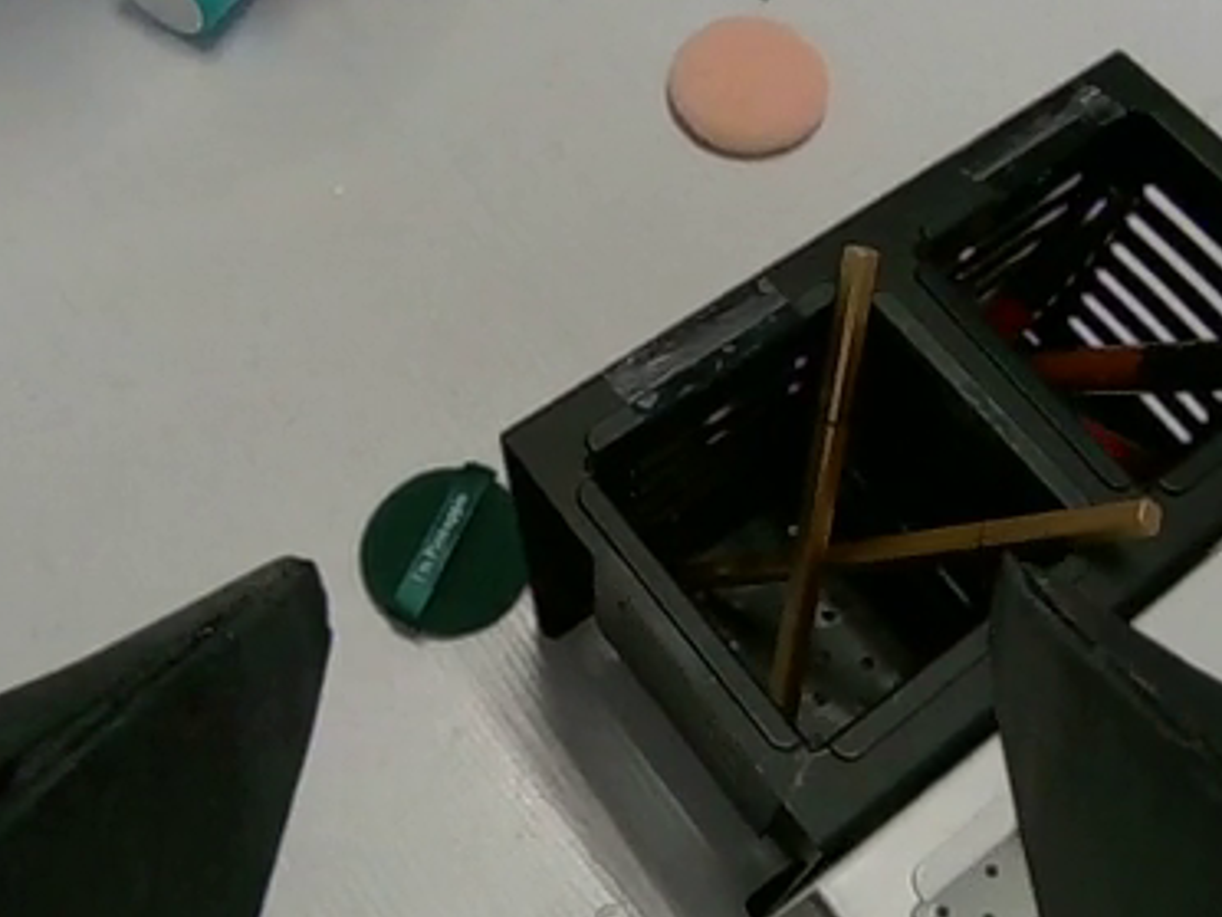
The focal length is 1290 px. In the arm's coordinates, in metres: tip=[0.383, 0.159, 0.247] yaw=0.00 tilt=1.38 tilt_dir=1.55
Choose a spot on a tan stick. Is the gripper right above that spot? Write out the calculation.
Tan stick: pixel (859, 264)
Going straight down, the gripper lands at: (609, 909)
Error right in the picture ≈ 0.046 m
Error up in the picture ≈ 0.114 m
Picture right, in the arm's axes = (cos(yaw), sin(yaw)) = (cos(0.00), sin(0.00)) = (1.000, 0.000)
Picture up, in the arm's axes = (-sin(yaw), cos(yaw)) = (0.000, 1.000)
Move = error right × picture right + error up × picture up = 0.046 × (1.000, 0.000) + 0.114 × (0.000, 1.000) = (0.046, 0.114) m
Target = tip + move = (0.383, 0.159) + (0.046, 0.114) = (0.429, 0.273) m
Distance to move = √(0.046² + 0.114²) = 0.123 m
Lined up (within 0.02 m)? 0.123 ≥ 0.02, so no
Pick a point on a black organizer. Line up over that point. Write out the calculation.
Black organizer: pixel (1098, 218)
Going straight down, the gripper lands at: (609, 909)
Error right in the picture ≈ 0.120 m
Error up in the picture ≈ 0.160 m
Picture right, in the arm's axes = (cos(yaw), sin(yaw)) = (cos(0.00), sin(0.00)) = (1.000, 0.000)
Picture up, in the arm's axes = (-sin(yaw), cos(yaw)) = (0.000, 1.000)
Move = error right × picture right + error up × picture up = 0.120 × (1.000, 0.000) + 0.160 × (0.000, 1.000) = (0.120, 0.160) m
Target = tip + move = (0.383, 0.159) + (0.120, 0.160) = (0.503, 0.319) m
Distance to move = √(0.120² + 0.160²) = 0.200 m
Lined up to begin with (within 0.02 m)? 0.200 ≥ 0.02, so no
